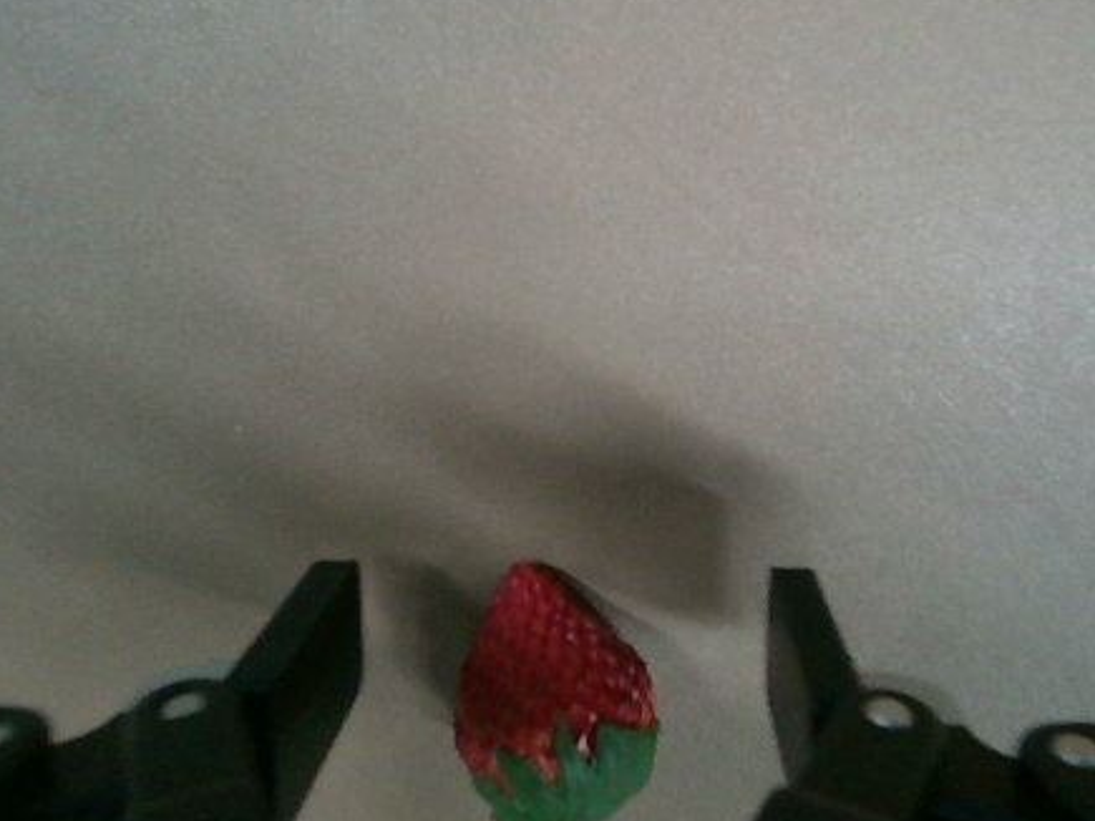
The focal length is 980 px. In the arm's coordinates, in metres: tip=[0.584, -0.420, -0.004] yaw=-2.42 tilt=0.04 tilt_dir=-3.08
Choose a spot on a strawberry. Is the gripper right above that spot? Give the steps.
Strawberry: at (557, 729)
Where the gripper would land: (563, 644)
Gap right in the picture ≈ 0.000 m
Gap up in the picture ≈ 0.000 m
Picture right, in the arm's axes = (cos(yaw), sin(yaw)) = (cos(-2.42), sin(-2.42)) = (-0.751, -0.661)
Picture up, in the arm's axes = (-sin(yaw), cos(yaw)) = (0.661, -0.751)
Move = gap right · picture right + gap up · picture up = 0.000 · (-0.751, -0.661) + 0.000 · (0.661, -0.751) = (0.000, 0.000) m
Goal = tip + move = (0.584, -0.420) + (0.000, 0.000) = (0.584, -0.420) m
Distance to move = √(0.000² + 0.000²) = 0.000 m
Lined up (within 0.02 m)? 0.000 < 0.02, so yes
